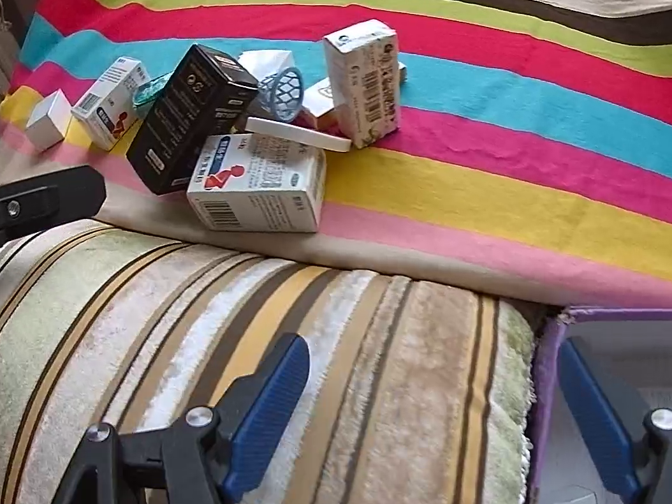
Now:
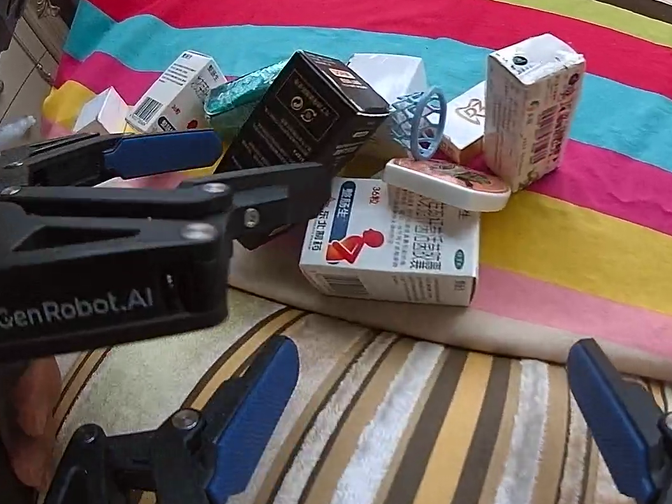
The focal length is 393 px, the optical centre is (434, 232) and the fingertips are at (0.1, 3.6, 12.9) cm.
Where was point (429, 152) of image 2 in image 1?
[289, 117]
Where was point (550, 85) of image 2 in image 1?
[366, 53]
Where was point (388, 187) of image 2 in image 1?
[251, 136]
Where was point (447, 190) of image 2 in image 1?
[287, 130]
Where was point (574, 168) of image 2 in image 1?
[413, 128]
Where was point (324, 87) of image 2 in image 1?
[209, 67]
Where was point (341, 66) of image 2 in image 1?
[226, 56]
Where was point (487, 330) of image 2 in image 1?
[328, 248]
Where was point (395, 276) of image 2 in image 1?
[251, 197]
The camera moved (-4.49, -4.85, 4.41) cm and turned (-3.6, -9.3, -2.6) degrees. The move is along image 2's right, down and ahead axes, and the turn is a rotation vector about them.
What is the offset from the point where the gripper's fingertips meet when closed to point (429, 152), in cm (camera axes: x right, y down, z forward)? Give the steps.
In image 1: (289, 117)
Lens distortion: too large to triangulate
Depth by eye: about 17.5 cm
Right of the camera = (x - centre x) * depth / focal length = (429 - 434) * 17.5 / 393 = -0.2 cm
Down from the camera = (y - centre y) * depth / focal length = (152 - 232) * 17.5 / 393 = -3.6 cm
Offset = (right, down, depth) - fingertips = (-0.2, -3.6, 17.5) - (0.1, 3.6, 12.9) = (-0.3, -7.2, 4.6) cm
Would the fingertips close on that exact spot? no
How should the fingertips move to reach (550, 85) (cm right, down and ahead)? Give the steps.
In image 1: (366, 53)
Lens distortion: too large to triangulate
Depth by eye: about 13.8 cm
Right of the camera: about 4.4 cm
Down from the camera: about -5.6 cm
Offset = (right, down, depth) - fingertips = (4.4, -5.6, 13.8) - (0.1, 3.6, 12.9) = (4.3, -9.2, 0.9) cm
Would the fingertips close on that exact spot? no
